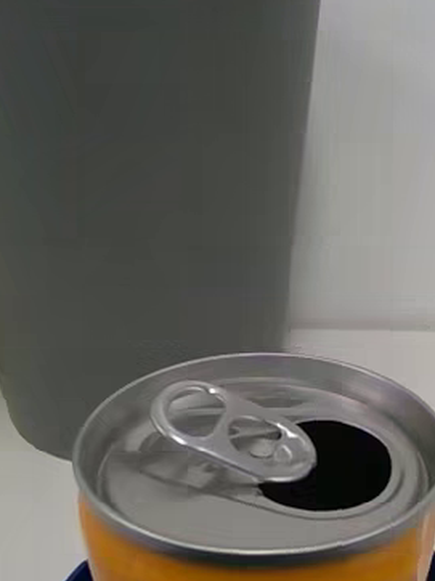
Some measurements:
Of pixel column 257, row 329 and pixel column 369, row 201, which one is farther from the camera?

pixel column 369, row 201

Who's closer to the camera, pixel column 249, row 90 or pixel column 366, row 294?

pixel column 249, row 90

If I drew a straight line from pixel column 366, row 294 to pixel column 369, row 201, how long would it be? Give it in mm. Digits only.

67

Give me the depth of pixel column 241, row 227. Give it in mm. Digits only.

282

What's the z-distance of pixel column 129, row 231 from the camera? Give it in mm. Digits only.

260

